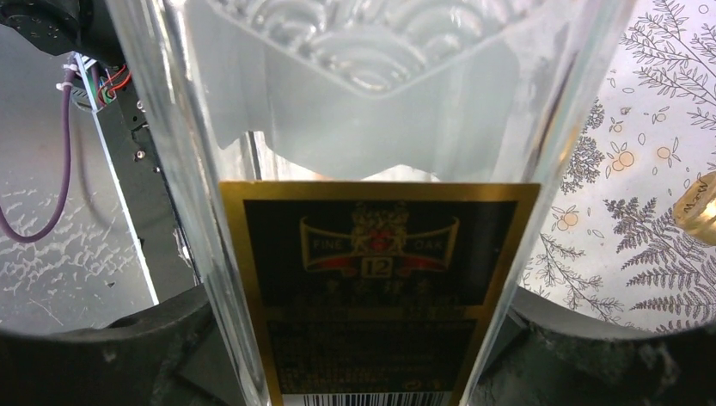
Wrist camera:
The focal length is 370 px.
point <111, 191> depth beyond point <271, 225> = 0.37 m
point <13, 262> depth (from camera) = 0.48 m
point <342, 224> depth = 0.06 m
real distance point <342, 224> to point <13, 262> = 0.62 m
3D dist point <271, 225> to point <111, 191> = 0.46 m
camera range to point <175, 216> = 0.40 m
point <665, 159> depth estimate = 0.27 m
